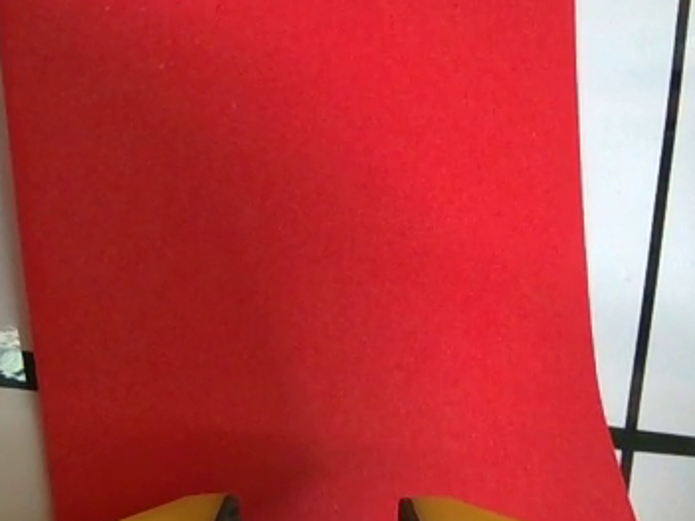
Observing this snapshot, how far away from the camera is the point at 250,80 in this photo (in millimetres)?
97

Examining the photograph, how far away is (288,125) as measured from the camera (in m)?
0.100

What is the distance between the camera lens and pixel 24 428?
81mm

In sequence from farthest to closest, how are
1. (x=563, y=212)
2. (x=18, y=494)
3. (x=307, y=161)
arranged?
(x=563, y=212)
(x=307, y=161)
(x=18, y=494)

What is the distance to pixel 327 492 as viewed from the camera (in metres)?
0.102

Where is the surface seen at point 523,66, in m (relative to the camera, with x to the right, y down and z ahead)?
(0.028, -0.031, 0.127)

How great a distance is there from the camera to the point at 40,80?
8.1 cm

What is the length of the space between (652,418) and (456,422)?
0.054 m

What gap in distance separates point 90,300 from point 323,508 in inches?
1.62

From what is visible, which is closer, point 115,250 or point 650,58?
point 115,250

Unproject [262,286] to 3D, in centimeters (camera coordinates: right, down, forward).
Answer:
(-1.1, 0.3, 9.8)

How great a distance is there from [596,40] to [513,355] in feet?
0.191

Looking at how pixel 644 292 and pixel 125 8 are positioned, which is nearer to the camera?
pixel 125 8

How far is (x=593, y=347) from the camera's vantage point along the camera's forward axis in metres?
0.139

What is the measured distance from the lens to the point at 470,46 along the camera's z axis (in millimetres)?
120

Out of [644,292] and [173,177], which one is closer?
[173,177]

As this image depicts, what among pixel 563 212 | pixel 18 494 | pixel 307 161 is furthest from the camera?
pixel 563 212

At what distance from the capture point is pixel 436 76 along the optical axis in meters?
0.116

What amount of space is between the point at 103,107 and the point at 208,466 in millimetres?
44

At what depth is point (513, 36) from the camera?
12.6 centimetres

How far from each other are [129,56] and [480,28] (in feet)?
0.190

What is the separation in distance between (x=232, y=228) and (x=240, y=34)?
0.079ft

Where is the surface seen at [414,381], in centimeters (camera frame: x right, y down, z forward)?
(1.0, 1.7, 11.4)
